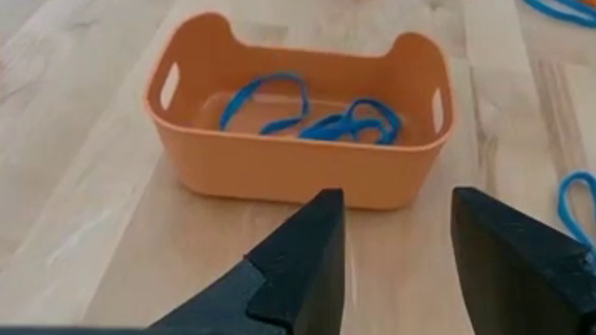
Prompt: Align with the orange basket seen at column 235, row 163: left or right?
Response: left

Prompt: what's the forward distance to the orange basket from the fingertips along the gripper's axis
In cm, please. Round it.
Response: approximately 14 centimetres

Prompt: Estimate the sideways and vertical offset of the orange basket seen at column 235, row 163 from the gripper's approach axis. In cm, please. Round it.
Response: 6 centimetres left / 5 centimetres down

